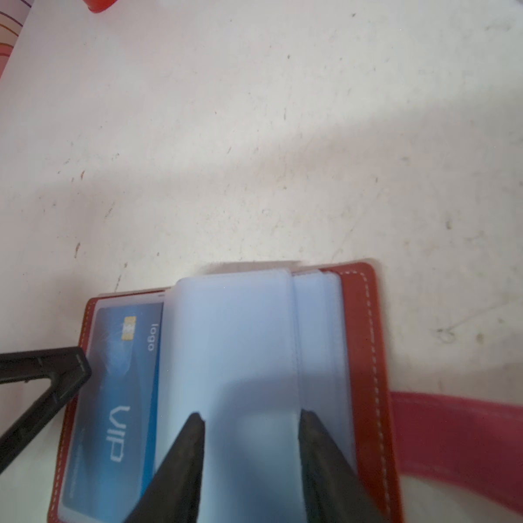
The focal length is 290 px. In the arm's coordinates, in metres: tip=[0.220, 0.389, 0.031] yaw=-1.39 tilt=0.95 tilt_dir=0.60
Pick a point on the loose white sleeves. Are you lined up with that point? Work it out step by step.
Loose white sleeves: at (231, 339)
Where the gripper would land if lowered straight down: (245, 426)
Error right in the image ~ -0.004 m
Error up in the image ~ 0.026 m
Image right, in the arm's axes = (cos(yaw), sin(yaw)) = (cos(-1.39), sin(-1.39)) = (0.180, -0.984)
Image up, in the arm's axes = (-sin(yaw), cos(yaw)) = (0.984, 0.180)
Move = error right * image right + error up * image up = -0.004 * (0.180, -0.984) + 0.026 * (0.984, 0.180) = (0.025, 0.009) m
Target = tip + move = (0.220, 0.389) + (0.025, 0.009) = (0.245, 0.398) m
Distance to move = sqrt(0.025**2 + 0.009**2) = 0.027 m
Lined up (within 0.02 m)? 0.027 >= 0.02, so no
